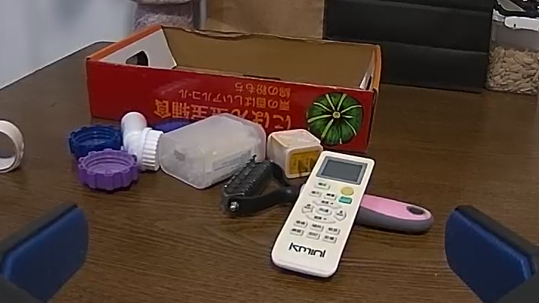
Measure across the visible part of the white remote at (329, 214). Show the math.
Physical size ≈ 4.7 cm
Opposite edges: (295, 202), (353, 224)
Apparent size = √((353 − 295)² + (224 − 202)²) = 62 px
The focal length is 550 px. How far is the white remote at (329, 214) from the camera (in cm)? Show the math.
Distance = focal length × physical size ÷ apparent size = 550 × 4.7 ÷ 62 = 41.7 cm
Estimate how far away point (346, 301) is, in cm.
34.3
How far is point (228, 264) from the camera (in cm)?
37.8
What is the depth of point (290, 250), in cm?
36.8
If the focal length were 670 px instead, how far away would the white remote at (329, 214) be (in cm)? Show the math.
Distance = focal length × physical size ÷ apparent size = 670 × 4.7 ÷ 62 = 50.8 cm
